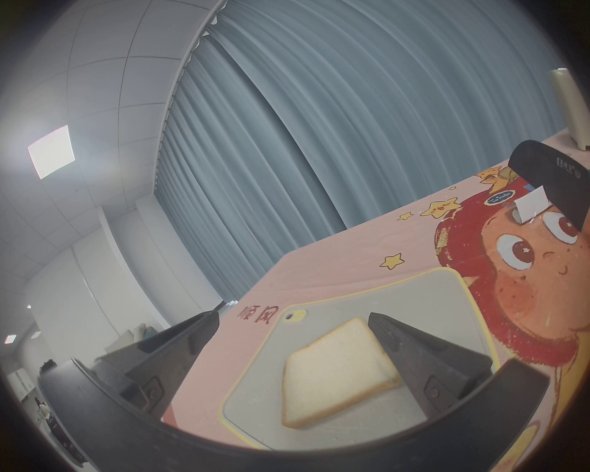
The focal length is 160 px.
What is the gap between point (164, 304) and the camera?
93.78 inches

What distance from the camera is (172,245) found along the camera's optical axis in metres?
2.698

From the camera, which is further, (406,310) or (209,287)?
(209,287)

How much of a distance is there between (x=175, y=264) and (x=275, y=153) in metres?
2.971

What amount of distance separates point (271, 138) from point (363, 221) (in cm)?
78.9

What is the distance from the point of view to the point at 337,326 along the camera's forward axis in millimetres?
156

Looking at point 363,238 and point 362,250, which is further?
point 363,238

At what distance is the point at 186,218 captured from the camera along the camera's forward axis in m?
2.194

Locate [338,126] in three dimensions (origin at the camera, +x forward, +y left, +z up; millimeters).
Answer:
(743, -233, 594)

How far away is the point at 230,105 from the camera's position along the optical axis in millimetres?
946

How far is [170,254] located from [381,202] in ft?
11.425

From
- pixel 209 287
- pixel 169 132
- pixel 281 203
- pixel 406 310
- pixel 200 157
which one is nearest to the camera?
pixel 406 310

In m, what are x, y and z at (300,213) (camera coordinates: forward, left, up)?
(1.109, -0.040, 0.161)

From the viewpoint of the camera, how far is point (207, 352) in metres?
0.255

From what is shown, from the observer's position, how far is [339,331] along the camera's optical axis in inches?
5.69

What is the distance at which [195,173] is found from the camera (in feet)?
5.125

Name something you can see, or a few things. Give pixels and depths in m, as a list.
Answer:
- board (430, 301): 0.116 m
- slice (334, 371): 0.110 m

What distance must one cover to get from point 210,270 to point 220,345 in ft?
8.891
